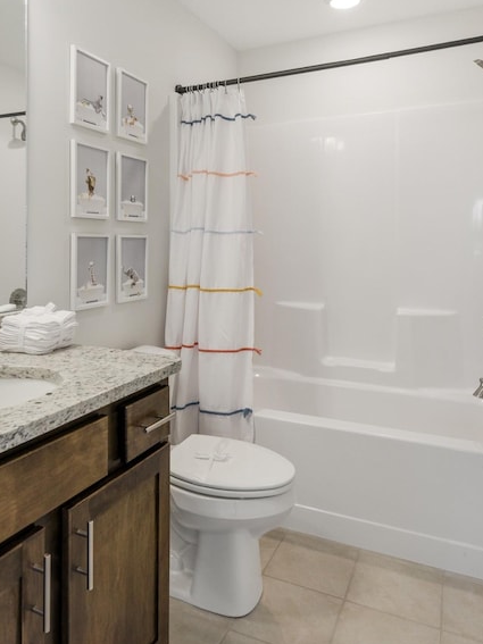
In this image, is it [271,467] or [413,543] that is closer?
[271,467]

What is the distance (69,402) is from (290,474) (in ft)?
3.35

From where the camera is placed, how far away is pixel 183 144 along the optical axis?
2.41 m

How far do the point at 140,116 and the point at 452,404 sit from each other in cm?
209

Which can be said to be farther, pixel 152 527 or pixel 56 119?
pixel 56 119

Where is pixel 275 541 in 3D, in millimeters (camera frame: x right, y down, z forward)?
(140, 943, 2404)

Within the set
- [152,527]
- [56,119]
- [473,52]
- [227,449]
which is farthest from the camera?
[473,52]

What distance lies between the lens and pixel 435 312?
2.88 meters

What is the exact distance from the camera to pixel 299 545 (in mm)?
2383

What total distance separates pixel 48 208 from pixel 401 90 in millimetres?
2113

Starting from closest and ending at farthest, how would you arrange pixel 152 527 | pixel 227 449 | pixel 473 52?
pixel 152 527 → pixel 227 449 → pixel 473 52

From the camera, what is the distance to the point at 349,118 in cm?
296

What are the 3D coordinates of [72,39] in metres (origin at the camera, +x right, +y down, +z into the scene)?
(-0.61, -1.02, 1.75)

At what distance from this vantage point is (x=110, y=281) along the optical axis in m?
2.08

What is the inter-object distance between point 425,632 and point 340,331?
154 centimetres

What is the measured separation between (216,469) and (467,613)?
102cm

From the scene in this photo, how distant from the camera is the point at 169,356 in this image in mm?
2124

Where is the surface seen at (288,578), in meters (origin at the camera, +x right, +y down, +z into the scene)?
(0.17, 0.98, 2.14)

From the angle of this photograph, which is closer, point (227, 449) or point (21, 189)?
point (21, 189)

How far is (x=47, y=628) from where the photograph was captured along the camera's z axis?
1.06m

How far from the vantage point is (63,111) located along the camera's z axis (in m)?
1.74

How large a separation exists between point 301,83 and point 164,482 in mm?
2502

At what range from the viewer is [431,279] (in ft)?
9.46
